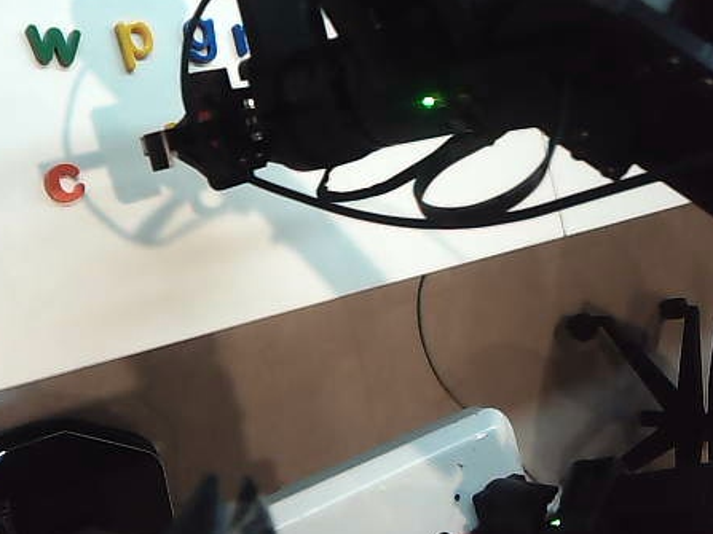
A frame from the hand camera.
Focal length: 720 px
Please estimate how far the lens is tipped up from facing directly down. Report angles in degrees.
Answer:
~38°
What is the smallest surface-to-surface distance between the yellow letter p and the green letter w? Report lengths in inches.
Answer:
~1.1 inches
